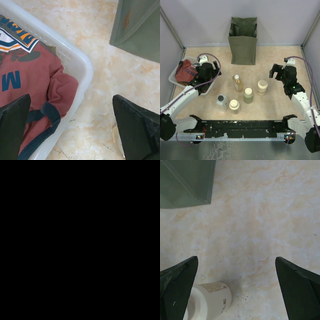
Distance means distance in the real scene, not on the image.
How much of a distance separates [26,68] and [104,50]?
0.757ft

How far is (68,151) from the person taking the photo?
0.980ft

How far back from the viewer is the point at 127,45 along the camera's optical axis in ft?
1.22

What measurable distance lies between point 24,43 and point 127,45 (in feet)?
0.86

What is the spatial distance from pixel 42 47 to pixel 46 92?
71mm

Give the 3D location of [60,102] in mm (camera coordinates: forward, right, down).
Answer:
(205, -29, 33)

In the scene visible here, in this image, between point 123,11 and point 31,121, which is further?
point 123,11

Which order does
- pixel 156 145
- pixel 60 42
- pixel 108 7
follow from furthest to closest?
pixel 108 7 → pixel 60 42 → pixel 156 145

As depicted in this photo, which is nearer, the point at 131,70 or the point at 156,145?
the point at 156,145

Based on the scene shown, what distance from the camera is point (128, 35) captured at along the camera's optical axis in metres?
0.34

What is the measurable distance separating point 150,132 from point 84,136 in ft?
0.83

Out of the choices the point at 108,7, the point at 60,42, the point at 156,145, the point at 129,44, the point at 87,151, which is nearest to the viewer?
the point at 156,145

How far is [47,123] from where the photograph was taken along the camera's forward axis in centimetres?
20.1

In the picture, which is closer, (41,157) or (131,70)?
(41,157)

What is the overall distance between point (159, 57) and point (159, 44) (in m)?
0.06

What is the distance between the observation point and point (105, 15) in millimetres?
403

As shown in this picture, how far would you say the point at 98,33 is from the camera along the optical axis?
383 millimetres

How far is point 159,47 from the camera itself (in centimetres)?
34.8

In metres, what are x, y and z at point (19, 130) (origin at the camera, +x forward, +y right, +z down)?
(0.116, -0.051, 0.043)

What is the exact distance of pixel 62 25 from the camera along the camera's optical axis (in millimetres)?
364

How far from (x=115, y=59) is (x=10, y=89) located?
0.27 metres

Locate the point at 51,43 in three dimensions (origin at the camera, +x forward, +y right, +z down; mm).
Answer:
(245, -49, -64)

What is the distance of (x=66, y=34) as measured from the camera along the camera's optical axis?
361mm
